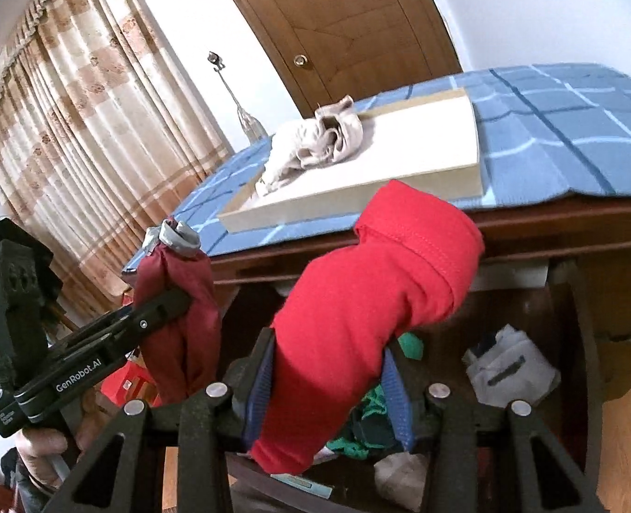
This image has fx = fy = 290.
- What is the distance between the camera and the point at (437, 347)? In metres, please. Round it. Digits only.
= 0.28
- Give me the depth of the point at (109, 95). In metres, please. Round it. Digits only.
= 1.11
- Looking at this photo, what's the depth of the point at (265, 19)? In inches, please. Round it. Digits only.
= 41
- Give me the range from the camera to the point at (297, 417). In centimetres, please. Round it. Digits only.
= 9
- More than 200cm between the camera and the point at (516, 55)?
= Nope.
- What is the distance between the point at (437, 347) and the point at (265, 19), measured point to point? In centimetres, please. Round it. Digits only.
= 152
